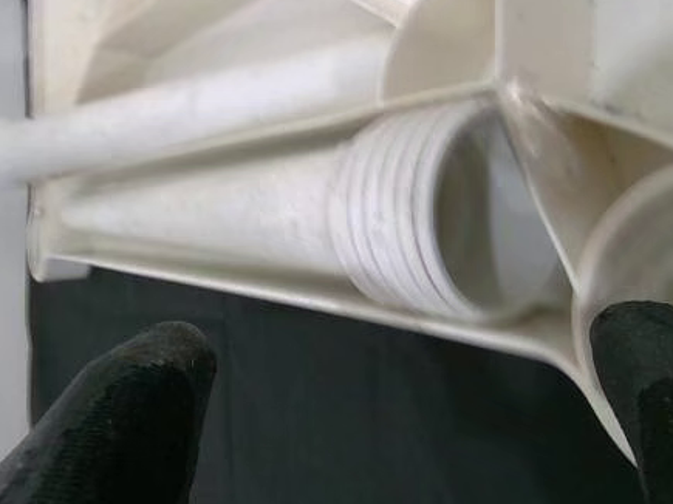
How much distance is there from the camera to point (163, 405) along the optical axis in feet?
0.256

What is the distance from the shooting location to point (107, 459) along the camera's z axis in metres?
0.067

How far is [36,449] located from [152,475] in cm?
1.4

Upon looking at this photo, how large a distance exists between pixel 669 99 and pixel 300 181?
8.8cm

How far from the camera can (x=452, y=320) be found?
13.2 centimetres

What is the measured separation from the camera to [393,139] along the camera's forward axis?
0.433 ft

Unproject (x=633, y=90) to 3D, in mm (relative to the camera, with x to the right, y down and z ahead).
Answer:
(50, -27, 104)

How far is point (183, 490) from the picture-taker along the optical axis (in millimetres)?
87

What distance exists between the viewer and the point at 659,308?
9.1 centimetres

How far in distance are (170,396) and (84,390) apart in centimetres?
1.0

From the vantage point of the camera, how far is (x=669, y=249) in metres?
0.111

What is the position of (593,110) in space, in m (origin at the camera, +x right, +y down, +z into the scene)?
(0.043, -0.024, 0.105)

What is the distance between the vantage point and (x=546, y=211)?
0.116m

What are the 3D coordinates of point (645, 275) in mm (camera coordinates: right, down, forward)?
(56, 4, 112)

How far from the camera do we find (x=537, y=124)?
117mm
